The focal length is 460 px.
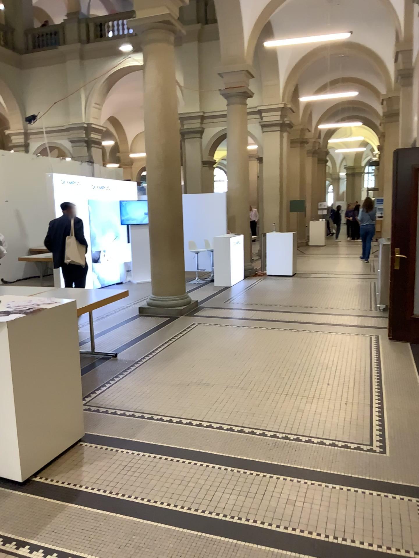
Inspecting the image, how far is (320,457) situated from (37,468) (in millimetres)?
1763

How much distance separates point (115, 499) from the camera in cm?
256

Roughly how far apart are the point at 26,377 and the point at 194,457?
1.16m

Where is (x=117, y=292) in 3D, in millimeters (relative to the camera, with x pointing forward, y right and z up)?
(4848, -965, -154)

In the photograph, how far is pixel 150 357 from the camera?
195 inches

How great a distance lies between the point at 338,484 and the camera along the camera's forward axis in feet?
8.69

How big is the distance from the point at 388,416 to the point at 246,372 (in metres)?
1.39

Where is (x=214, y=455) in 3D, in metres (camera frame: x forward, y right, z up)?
(2.99, 0.02, -1.15)

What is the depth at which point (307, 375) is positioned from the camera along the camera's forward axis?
4.32 metres

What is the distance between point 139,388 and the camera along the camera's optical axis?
13.6ft

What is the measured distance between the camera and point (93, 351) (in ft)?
16.3

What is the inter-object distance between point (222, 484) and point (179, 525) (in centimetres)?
41

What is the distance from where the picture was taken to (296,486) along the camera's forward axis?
8.66ft

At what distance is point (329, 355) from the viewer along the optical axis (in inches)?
189

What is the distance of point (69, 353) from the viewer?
3078 millimetres

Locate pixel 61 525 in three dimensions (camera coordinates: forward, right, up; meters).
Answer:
(2.37, -0.76, -1.27)

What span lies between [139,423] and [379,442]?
1698mm
